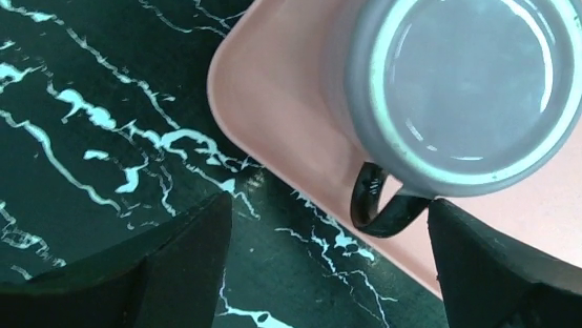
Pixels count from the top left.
Looking from the bottom of the picture upward, is the mug @ (458, 62) seen later than the handle @ (381, 224)? Answer: Yes
Where should a robot be, right or left of the handle @ (381, 224), to push it away from the side edge of the picture it's nearest? Answer: Right
